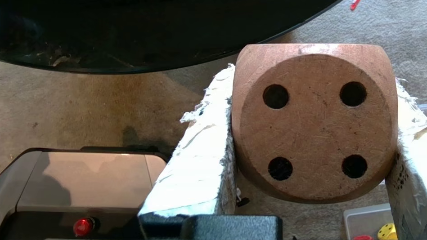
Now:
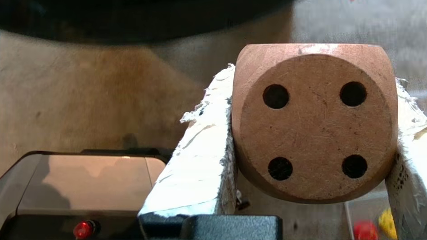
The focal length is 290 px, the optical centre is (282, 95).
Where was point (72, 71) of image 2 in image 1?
[69, 81]
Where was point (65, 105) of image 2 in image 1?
[62, 116]
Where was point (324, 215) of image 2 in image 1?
[323, 228]
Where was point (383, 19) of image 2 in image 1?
[384, 30]
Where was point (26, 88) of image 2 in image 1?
[23, 98]
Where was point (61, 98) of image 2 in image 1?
[58, 109]
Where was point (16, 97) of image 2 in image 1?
[13, 108]
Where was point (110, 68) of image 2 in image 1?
[108, 78]
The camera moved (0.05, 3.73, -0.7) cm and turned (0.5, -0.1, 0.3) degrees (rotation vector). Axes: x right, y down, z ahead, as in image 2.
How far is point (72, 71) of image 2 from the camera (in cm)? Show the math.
Match in image 1: (69, 81)
Lens distortion: small
Corrected for the turn = (69, 81) rotated by (-0.5, 0.1, -0.3) degrees = (70, 85)
Parallax in y = 85 - 71 = 14 px
Pixels from centre = 85 - 95 = -10 px
Depth = (focal length × move down - pixels from centre × move ahead) / parallax = (290 × 3.73 - (-10) × (-0.7)) / 14 = (1081.7 - 7) / 14 = 1074.7 / 14 = 76.8 cm
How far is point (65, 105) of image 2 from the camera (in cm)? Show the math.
Match in image 1: (62, 116)
Lens distortion: small
Corrected for the turn = (62, 116) rotated by (-0.5, 0.1, -0.3) degrees = (63, 120)
Parallax in y = 120 - 105 = 15 px
Pixels from centre = 120 - 95 = 25 px
Depth = (focal length × move down - pixels from centre × move ahead) / parallax = (290 × 3.73 - 25 × (-0.7)) / 15 = (1081.7 - (-17.5)) / 15 = 1099.2 / 15 = 73.3 cm
